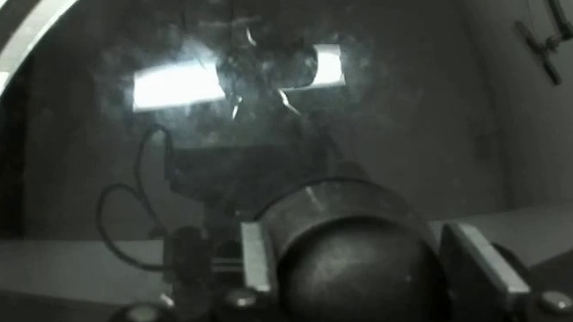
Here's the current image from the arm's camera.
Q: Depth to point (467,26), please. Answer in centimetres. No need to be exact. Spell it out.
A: twenty-two centimetres
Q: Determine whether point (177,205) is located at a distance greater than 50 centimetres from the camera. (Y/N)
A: N
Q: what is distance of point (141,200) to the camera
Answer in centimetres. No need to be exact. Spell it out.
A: twenty centimetres
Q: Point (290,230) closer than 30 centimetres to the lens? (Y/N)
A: Y
